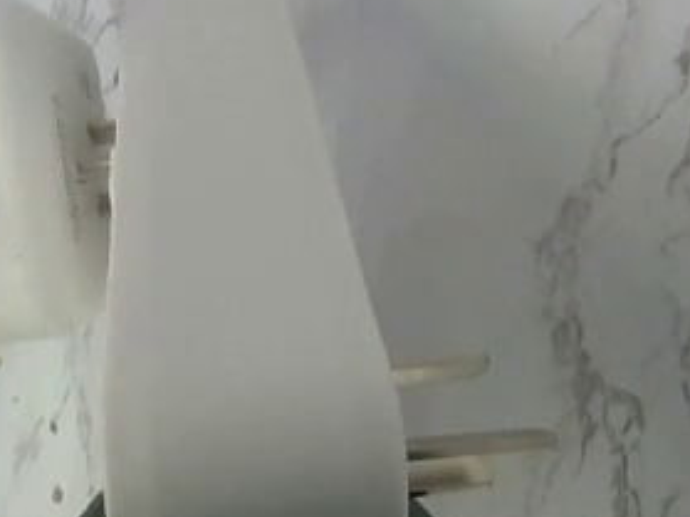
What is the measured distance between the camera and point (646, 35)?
0.157 meters

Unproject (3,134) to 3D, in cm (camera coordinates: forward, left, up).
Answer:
(15.6, 5.5, 2.0)

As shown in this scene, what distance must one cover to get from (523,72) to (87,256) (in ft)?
0.273

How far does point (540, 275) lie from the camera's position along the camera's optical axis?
0.556 ft

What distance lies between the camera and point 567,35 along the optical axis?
170 mm

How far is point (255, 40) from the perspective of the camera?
0.159m

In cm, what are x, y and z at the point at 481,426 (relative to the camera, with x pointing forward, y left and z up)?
(17.7, -2.5, -3.1)

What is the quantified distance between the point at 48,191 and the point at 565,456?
0.317 ft

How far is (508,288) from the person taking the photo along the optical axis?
17.5cm

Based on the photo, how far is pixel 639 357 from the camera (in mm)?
152

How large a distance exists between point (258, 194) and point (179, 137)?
0.058 feet

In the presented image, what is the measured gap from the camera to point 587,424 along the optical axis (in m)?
0.158

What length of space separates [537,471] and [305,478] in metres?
0.082

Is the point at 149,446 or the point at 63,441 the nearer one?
the point at 149,446

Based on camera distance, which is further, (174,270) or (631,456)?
(631,456)

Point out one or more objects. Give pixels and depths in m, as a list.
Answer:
- socket (233,406): 0.095 m

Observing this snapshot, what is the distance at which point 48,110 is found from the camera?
6.36 inches
